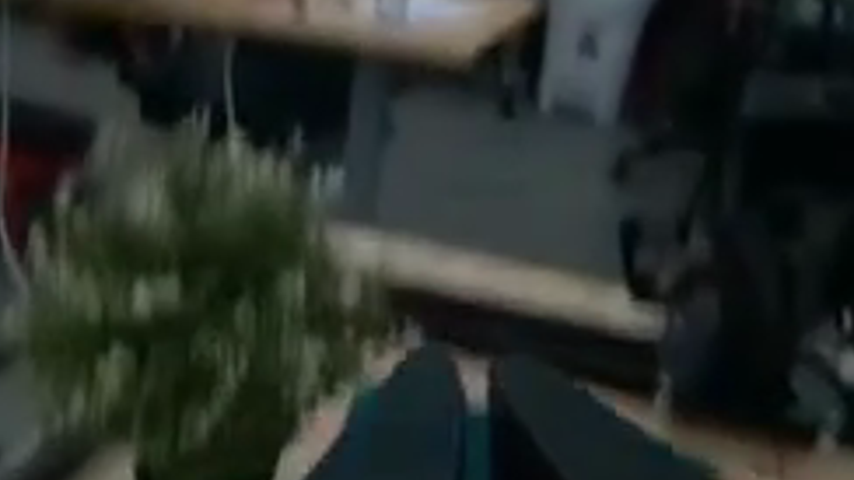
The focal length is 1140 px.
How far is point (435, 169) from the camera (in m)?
4.00
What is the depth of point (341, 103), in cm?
286.3
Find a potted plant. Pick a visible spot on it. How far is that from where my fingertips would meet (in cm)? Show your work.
Where the fingertips would meet: pixel (477, 416), depth: about 11.0 cm
Potted plant: pixel (197, 317), depth: about 49.9 cm
Forward = object depth - fingertip depth = 49.9 - 11.0 = 38.9 cm
Right of the fingertips: about -8.7 cm
Down from the fingertips: about 2.4 cm
Total distance = sqrt(forward^2 + right^2 + down^2) = sqrt(38.9^2 + (-8.7)^2 + 2.4^2) = 39.9 cm
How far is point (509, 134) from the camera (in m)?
4.48
